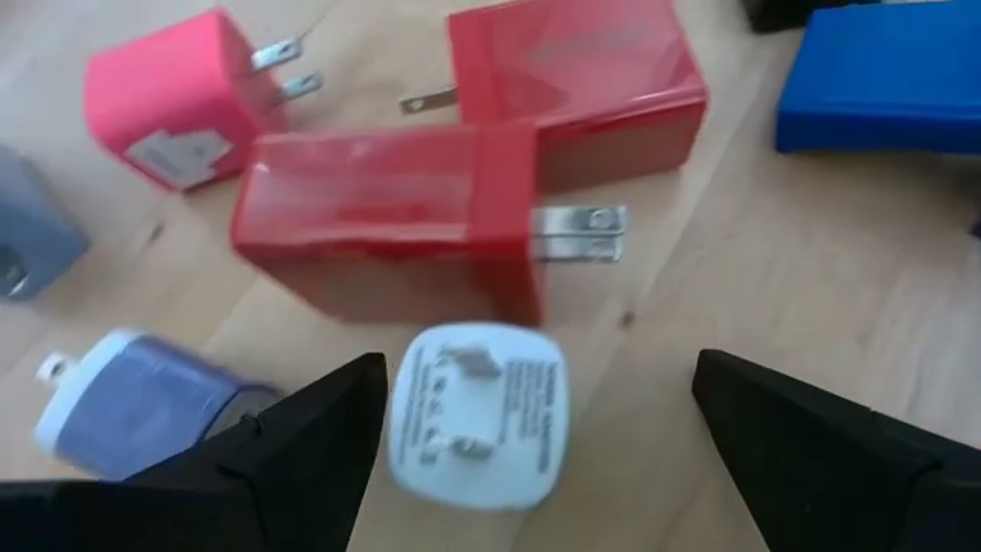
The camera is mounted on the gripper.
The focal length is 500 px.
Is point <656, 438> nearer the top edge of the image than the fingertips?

no

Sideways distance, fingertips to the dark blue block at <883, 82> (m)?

0.076 right

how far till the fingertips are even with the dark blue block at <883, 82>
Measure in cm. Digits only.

2.1

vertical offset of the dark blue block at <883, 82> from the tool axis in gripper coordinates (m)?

0.060 up

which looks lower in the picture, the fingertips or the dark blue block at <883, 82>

the fingertips

